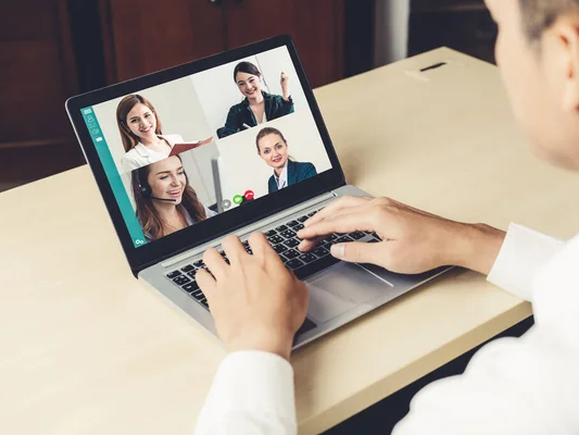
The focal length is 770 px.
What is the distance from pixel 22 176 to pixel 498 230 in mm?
1989

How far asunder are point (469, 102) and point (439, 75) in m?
0.13

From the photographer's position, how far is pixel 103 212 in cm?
110

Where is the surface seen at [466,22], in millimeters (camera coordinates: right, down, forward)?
(817, -899, 3546)

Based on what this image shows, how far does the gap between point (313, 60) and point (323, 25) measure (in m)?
0.12

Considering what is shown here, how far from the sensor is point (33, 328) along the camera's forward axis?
875 mm

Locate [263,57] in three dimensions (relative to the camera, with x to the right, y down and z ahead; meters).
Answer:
(-0.04, -0.22, 1.08)

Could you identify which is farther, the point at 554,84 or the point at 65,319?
the point at 65,319

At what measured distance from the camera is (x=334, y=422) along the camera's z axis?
0.77 meters

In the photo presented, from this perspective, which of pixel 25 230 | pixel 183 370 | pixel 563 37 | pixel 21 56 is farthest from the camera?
pixel 21 56

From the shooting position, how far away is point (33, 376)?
81 centimetres

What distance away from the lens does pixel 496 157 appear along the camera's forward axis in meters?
1.20

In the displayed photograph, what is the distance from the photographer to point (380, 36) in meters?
2.86

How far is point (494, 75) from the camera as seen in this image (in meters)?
1.46

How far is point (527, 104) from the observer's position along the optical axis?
679 mm

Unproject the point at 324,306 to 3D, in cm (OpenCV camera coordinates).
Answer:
(4, 10, 88)

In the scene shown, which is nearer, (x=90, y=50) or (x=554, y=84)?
(x=554, y=84)

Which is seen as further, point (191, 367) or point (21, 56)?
point (21, 56)

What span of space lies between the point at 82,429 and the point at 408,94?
2.95 feet

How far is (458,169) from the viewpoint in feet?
3.84

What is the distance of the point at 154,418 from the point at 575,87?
483 millimetres

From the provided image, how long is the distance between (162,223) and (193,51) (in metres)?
1.61

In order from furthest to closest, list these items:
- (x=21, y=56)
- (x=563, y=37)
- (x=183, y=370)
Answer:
(x=21, y=56) > (x=183, y=370) > (x=563, y=37)
